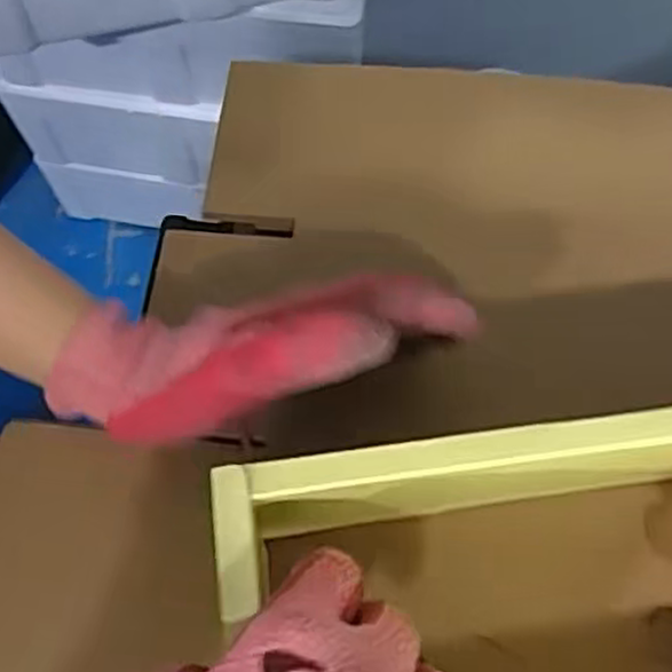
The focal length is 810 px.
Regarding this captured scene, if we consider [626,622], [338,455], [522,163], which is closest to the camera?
[338,455]

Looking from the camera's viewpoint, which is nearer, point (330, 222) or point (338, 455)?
point (338, 455)

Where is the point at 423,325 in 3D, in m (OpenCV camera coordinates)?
(0.033, -0.005, 0.317)

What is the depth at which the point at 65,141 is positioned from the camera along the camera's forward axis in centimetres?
116.0

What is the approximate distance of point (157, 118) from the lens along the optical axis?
1062 millimetres

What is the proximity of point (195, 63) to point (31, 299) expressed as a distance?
70.0 cm

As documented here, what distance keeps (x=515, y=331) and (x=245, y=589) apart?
0.676 feet

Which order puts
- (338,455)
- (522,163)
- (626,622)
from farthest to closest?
(522,163), (626,622), (338,455)

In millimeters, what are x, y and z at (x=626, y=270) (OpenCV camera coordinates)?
(139, -33, 401)

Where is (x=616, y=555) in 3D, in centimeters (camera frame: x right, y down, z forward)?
(11.2, 8.6, 35.3)

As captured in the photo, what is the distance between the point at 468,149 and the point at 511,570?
199 millimetres

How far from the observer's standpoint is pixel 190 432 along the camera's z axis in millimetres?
299

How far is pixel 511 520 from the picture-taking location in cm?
35.4

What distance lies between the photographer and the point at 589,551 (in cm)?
35.3

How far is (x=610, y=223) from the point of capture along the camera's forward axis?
40.5 cm

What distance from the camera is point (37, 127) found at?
1146mm

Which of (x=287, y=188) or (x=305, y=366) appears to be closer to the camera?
(x=305, y=366)

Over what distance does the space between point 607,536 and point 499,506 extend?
44mm

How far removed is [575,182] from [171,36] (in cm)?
62.6

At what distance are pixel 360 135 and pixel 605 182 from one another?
126mm

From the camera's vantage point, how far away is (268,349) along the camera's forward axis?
0.280m

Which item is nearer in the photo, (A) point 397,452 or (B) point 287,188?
(A) point 397,452

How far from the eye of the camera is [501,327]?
0.395 meters
